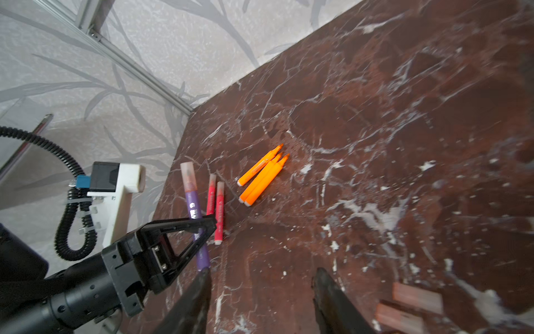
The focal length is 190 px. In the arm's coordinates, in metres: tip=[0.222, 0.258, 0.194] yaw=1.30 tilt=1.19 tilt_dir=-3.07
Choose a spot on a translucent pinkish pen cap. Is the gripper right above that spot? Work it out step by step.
Translucent pinkish pen cap: pixel (188, 171)
Where the gripper would land: (362, 290)
Gap right in the image ≈ -0.132 m
Gap up in the image ≈ 0.124 m
Image right, in the arm's axes = (cos(yaw), sin(yaw)) = (cos(1.30), sin(1.30)) = (0.267, 0.964)
Image up, in the arm's axes = (-sin(yaw), cos(yaw)) = (-0.964, 0.267)
Move = gap right × image right + gap up × image up = -0.132 × (0.267, 0.964) + 0.124 × (-0.964, 0.267) = (-0.155, -0.094) m
Goal = tip + move = (0.222, 0.258) + (-0.155, -0.094) = (0.067, 0.164) m
Length of the move = √((-0.155)² + (-0.094)²) = 0.181 m
Lined up (within 0.02 m)? 0.181 ≥ 0.02, so no
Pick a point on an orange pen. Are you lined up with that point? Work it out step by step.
Orange pen: pixel (271, 174)
Where the gripper would land: (362, 290)
Gap right in the image ≈ -0.105 m
Gap up in the image ≈ 0.179 m
Image right, in the arm's axes = (cos(yaw), sin(yaw)) = (cos(1.30), sin(1.30)) = (0.267, 0.964)
Image up, in the arm's axes = (-sin(yaw), cos(yaw)) = (-0.964, 0.267)
Move = gap right × image right + gap up × image up = -0.105 × (0.267, 0.964) + 0.179 × (-0.964, 0.267) = (-0.201, -0.053) m
Goal = tip + move = (0.222, 0.258) + (-0.201, -0.053) = (0.021, 0.205) m
Length of the move = √((-0.201)² + (-0.053)²) = 0.208 m
Lined up (within 0.02 m)? 0.208 ≥ 0.02, so no
